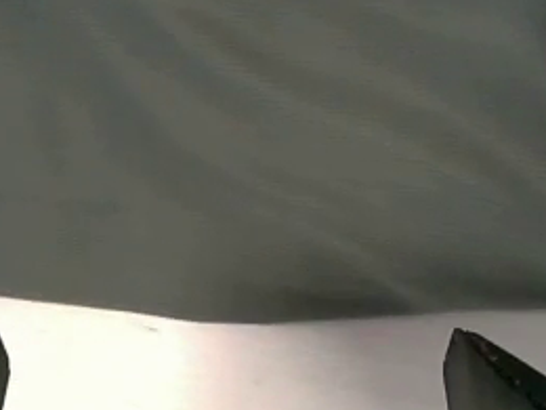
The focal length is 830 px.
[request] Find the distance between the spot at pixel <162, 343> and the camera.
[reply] 251 millimetres.
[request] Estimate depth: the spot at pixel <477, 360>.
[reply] 129 millimetres.
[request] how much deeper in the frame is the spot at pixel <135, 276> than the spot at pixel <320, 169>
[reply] 34 millimetres.
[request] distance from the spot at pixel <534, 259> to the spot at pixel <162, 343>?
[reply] 114 millimetres.
